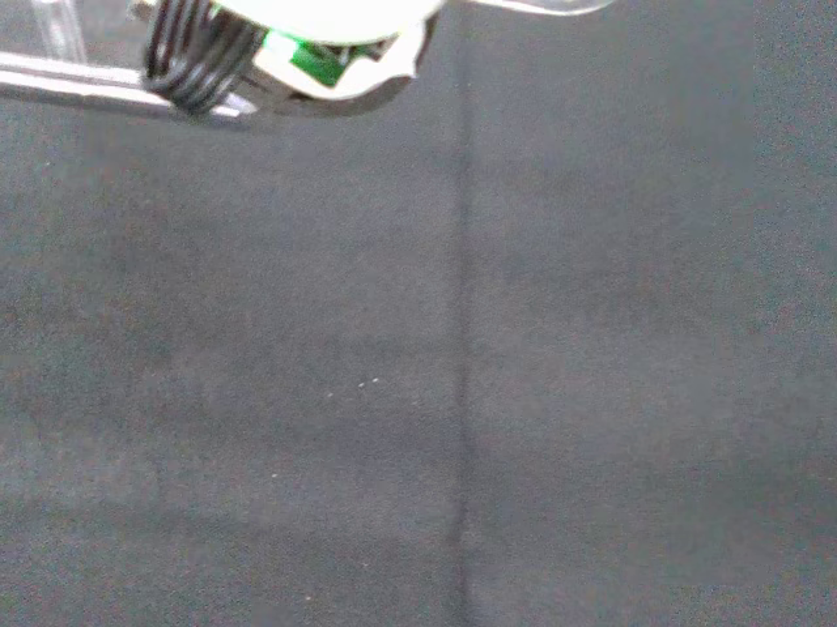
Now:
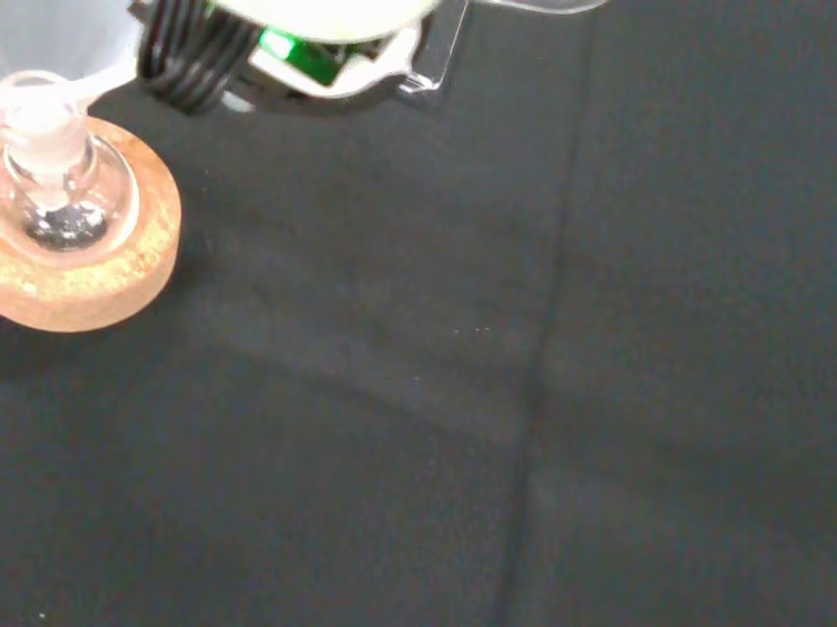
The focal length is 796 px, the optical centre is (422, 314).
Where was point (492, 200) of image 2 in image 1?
[365, 214]
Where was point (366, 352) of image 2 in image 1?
[190, 453]
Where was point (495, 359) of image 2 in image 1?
[393, 419]
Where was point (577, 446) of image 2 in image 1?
[542, 516]
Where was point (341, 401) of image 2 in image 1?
[152, 535]
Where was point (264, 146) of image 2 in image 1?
[35, 221]
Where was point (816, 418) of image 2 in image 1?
out of view
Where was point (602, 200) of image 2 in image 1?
[521, 180]
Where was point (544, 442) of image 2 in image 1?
[488, 522]
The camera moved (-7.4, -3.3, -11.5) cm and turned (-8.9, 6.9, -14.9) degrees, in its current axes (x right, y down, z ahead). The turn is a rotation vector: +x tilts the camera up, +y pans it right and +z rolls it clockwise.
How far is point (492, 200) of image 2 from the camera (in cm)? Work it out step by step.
Match in image 1: (365, 214)
Lens distortion: small
Corrected for the turn = (365, 214) rotated by (8.9, -6.9, 14.9) degrees = (310, 59)
Disparity in x = 310 - 492 = -182 px
Pixels from centre = 310 - 422 = -112 px
Depth = (focal length · move right - pixels from centre · move ahead) / disparity = (796 · (-7.4) - (-112) · (-11.5)) / (-182) = (-5890.4 - 1288) / (-182) = -7178.4 / (-182) = 39.4 cm
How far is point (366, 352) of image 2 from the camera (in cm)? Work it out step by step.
Match in image 1: (190, 453)
Lens distortion: small
Corrected for the turn = (190, 453) rotated by (8.9, -6.9, 14.9) degrees = (72, 254)
Disparity in x = 72 - 366 = -294 px
Pixels from centre = 72 - 422 = -350 px
Depth = (focal length · move right - pixels from centre · move ahead) / disparity = (796 · (-7.4) - (-350) · (-11.5)) / (-294) = (-5890.4 - 4025) / (-294) = -9915.4 / (-294) = 33.7 cm
